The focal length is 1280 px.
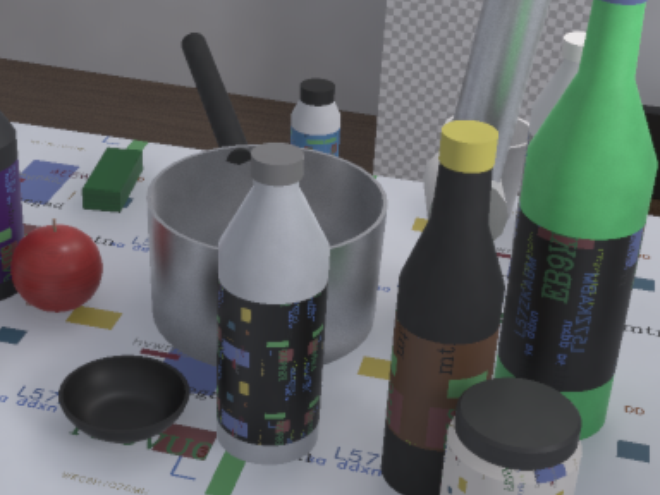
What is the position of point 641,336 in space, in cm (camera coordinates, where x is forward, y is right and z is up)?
(95.0, 22.8, -6.5)

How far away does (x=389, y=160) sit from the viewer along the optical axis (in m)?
2.877

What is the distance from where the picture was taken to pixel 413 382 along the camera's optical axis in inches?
29.07

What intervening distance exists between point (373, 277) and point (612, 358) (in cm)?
17.7

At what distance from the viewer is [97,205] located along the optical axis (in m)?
1.070

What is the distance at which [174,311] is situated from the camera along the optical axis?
0.887m

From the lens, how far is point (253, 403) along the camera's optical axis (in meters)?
0.774

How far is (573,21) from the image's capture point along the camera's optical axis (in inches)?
103.84

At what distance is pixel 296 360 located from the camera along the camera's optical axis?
0.762 meters

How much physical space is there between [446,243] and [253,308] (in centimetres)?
12.0

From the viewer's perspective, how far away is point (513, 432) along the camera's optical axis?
67.8cm

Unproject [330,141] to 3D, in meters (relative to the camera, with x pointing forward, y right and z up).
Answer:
(1.107, 0.001, 0.091)

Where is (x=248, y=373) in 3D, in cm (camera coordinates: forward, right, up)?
(76.5, -4.9, -7.6)

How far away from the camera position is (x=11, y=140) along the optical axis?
90.1 cm

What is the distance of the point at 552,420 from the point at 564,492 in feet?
0.128
